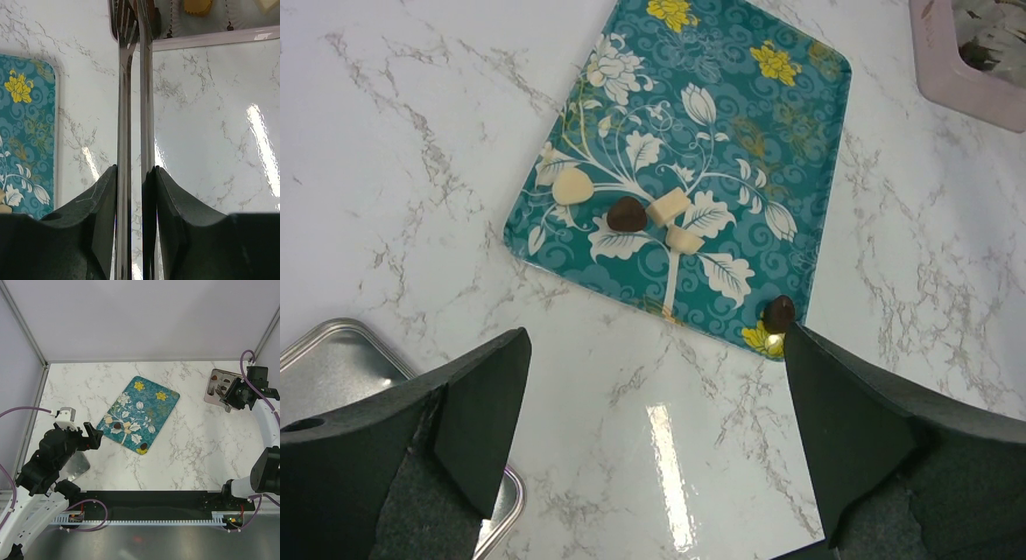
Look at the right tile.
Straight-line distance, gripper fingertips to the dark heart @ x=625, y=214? approx 235 mm
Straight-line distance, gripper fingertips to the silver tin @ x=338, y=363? approx 267 mm
